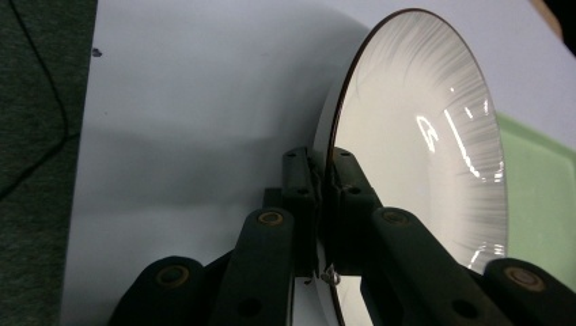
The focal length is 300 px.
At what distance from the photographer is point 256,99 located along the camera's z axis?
0.416 ft

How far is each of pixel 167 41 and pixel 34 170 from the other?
61.9 centimetres

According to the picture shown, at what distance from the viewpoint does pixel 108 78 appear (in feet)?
0.312

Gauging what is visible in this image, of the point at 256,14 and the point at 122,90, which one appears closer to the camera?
the point at 122,90

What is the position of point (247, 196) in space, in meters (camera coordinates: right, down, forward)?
(-0.016, 0.013, 0.120)

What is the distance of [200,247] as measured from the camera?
0.347 ft

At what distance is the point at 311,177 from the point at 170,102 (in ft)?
0.190

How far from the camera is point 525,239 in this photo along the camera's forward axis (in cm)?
28.9

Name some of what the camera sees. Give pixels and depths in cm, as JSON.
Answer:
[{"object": "plate", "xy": [415, 136], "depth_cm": 18.0}]

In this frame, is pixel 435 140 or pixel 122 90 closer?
pixel 122 90

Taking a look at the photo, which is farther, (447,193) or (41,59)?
(41,59)

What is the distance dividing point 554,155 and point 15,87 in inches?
34.89

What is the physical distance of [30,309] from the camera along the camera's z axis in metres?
0.526

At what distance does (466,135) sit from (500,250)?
7.8 cm

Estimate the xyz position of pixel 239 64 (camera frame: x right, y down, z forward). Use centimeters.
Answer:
(-2.0, -4.2, 12.4)

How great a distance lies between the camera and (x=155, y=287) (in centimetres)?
5.4

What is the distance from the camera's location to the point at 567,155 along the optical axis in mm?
413

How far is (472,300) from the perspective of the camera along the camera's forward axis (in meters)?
0.048
